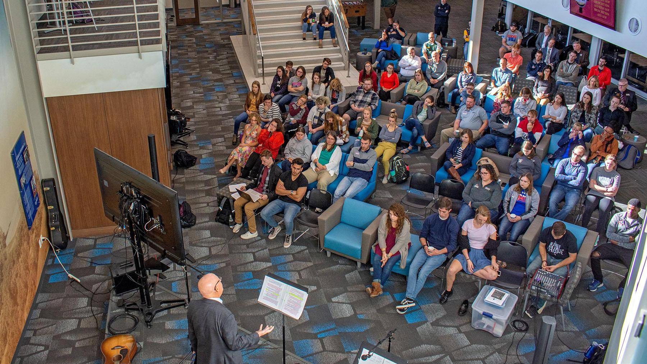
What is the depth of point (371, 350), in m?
4.742
